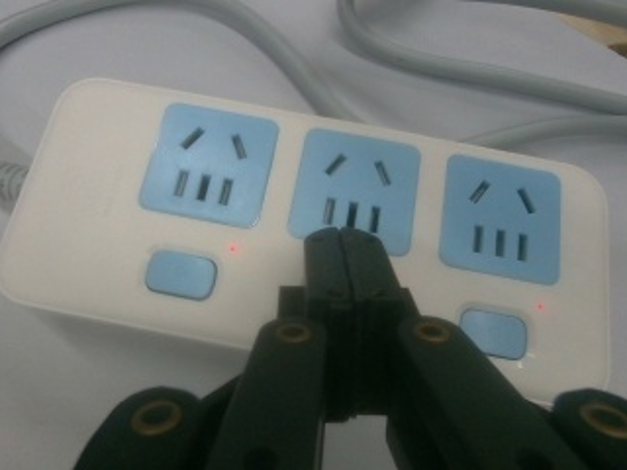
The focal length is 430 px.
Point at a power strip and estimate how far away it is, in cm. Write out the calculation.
Pixel: (185, 183)
Endpoints: (26, 186), (606, 291)
Size in the image = sqrt((606 - 26)**2 + (291 - 186)**2) = 589 px
Physical size ~ 16.3 cm
Distance from the camera = focal length * physical size / size in the image = 430 * 16.3 / 589 = 11.9 cm
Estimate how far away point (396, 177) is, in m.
0.122
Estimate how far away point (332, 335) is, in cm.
7.7
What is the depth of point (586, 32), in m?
0.195
